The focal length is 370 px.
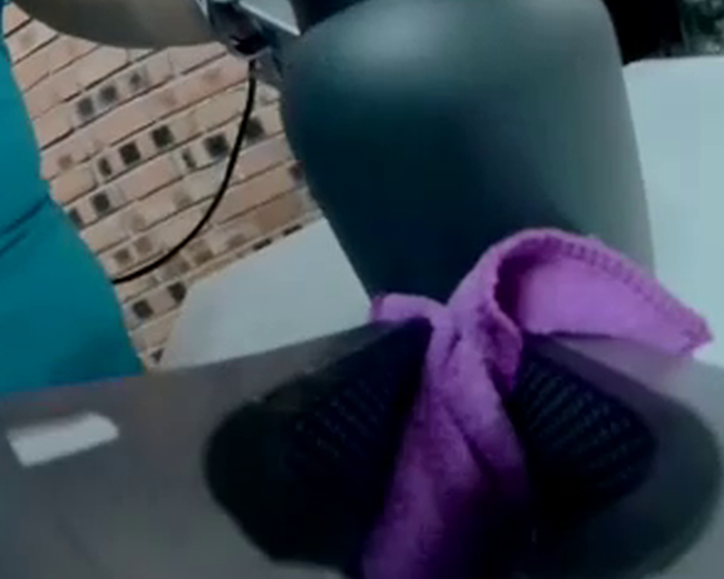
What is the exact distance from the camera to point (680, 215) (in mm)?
190

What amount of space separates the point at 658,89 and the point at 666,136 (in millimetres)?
168

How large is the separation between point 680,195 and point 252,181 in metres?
0.733

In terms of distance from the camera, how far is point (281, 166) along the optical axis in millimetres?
746

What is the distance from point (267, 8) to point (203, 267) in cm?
71.0

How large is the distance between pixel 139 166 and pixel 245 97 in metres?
0.256

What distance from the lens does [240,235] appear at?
805 mm

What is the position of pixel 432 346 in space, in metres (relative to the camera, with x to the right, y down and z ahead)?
(0.019, 0.017, 0.109)

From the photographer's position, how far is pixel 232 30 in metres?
0.223

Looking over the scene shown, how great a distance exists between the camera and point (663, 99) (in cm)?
31.0

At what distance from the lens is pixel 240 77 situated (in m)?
0.647

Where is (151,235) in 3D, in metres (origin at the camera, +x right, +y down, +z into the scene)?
(-0.443, -0.087, 0.778)

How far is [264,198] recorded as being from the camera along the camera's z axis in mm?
774

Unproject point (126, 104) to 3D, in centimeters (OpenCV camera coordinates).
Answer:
(-47.8, -31.1, 64.3)

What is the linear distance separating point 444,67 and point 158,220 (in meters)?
0.821

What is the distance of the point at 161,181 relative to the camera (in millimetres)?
726

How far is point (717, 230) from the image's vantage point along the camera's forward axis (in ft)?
0.539

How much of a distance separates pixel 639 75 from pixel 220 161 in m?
0.790
